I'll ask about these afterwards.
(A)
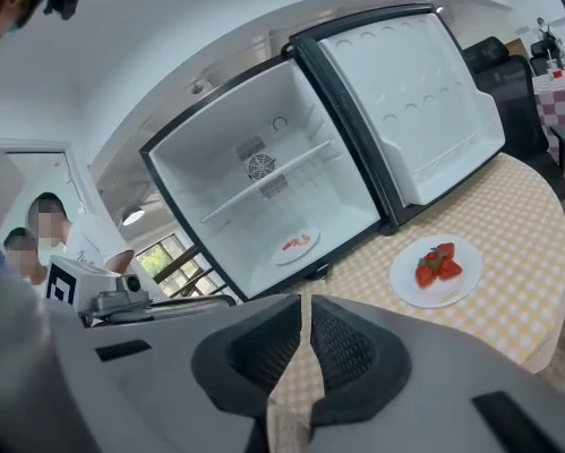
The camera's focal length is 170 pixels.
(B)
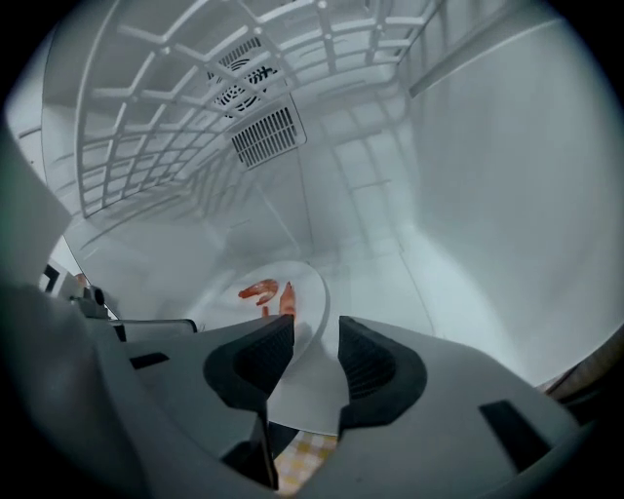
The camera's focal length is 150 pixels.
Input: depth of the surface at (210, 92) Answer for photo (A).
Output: It's about 11.6 inches away.
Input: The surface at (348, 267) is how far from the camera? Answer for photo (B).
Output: 6.9 inches or so.
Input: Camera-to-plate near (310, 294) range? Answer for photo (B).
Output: Roughly 5.5 inches.
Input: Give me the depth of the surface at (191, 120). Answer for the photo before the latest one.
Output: It's 12.4 inches away.
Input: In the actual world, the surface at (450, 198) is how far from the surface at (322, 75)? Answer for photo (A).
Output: They're about 16.0 inches apart.
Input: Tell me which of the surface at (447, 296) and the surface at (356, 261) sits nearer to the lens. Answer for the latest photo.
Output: The surface at (447, 296) is closest.
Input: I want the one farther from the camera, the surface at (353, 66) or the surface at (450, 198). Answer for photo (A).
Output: The surface at (450, 198) is the more distant one.
